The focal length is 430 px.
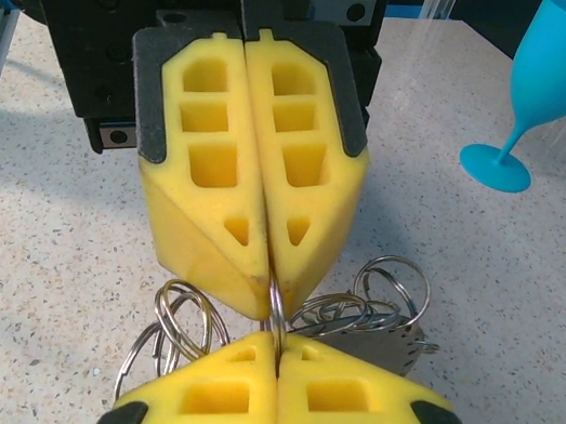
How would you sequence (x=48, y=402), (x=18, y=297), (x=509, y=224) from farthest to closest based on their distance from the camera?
(x=509, y=224)
(x=18, y=297)
(x=48, y=402)

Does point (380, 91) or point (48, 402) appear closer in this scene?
point (48, 402)

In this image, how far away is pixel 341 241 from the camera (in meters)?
0.10

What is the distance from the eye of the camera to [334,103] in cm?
9.9

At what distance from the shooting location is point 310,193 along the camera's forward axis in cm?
8.9

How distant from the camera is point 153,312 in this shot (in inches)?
10.91

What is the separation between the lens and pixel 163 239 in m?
0.10

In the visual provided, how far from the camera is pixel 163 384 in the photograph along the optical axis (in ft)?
0.23

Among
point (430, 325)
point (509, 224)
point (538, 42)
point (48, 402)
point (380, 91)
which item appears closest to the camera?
point (48, 402)

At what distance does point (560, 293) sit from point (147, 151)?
36.9cm

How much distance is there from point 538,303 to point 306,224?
1.056 feet

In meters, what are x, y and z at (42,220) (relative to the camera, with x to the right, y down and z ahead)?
(-0.181, 0.006, 0.312)

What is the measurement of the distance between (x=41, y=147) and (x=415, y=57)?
504 mm

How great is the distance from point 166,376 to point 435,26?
0.78 m

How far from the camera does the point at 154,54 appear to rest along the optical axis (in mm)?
97

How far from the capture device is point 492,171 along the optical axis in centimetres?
44.1

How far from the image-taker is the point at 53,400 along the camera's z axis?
9.11 inches

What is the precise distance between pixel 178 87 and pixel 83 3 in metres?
0.04

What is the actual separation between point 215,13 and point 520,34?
27.64 inches

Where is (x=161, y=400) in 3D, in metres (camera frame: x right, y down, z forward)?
(-0.019, 0.029, 0.065)

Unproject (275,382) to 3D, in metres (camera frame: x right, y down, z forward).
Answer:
(-0.001, 0.028, 0.070)

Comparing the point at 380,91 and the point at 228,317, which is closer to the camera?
the point at 228,317

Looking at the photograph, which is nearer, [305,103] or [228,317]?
[305,103]
